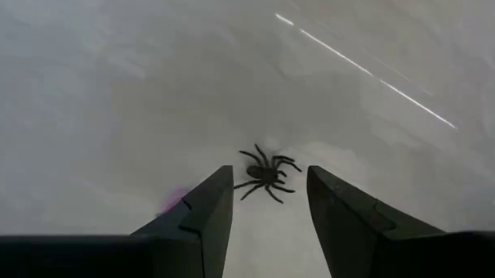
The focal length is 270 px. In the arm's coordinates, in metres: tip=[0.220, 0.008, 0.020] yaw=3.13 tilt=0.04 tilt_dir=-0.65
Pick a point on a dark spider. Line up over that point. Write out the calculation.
Dark spider: pixel (265, 174)
Going straight down, the gripper lands at: (274, 156)
Error right in the picture: about -0.004 m
Error up in the picture: about -0.009 m
Picture right, in the arm's axes = (cos(yaw), sin(yaw)) = (cos(3.13), sin(3.13)) = (-1.000, 0.012)
Picture up, in the arm's axes = (-sin(yaw), cos(yaw)) = (-0.012, -1.000)
Move = error right * picture right + error up * picture up = -0.004 * (-1.000, 0.012) + (-0.009) * (-0.012, -1.000) = (0.004, 0.009) m
New position = tip + move = (0.220, 0.008) + (0.004, 0.009) = (0.224, 0.017) m
Length of the move = sqrt(0.004^2 + 0.009^2) = 0.010 m
Already lined up (within 0.02 m)? 0.010 < 0.02, so yes
